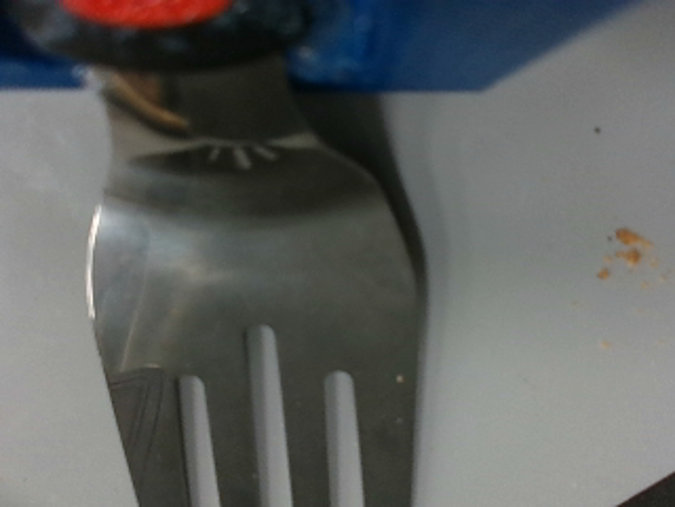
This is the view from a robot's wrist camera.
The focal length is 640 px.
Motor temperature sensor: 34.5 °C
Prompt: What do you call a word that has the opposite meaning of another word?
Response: It is called an antonym.

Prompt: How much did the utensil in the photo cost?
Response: The photo can't show that.

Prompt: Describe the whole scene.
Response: A shiny metal fork lies on a pale, smooth surface with its tines pointing toward the bottom of the view. Something blue, along with a dark piece with a red patch, covers the top edge. A few orange-brown crumbs are scattered on the right.

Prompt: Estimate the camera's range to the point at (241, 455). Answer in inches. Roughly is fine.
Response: 3 inches

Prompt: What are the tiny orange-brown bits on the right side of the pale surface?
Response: They look like crumbs.

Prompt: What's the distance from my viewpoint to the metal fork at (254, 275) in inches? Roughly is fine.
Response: 3 inches

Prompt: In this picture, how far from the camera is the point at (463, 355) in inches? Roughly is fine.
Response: 4 inches

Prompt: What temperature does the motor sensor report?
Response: 34.5 °C

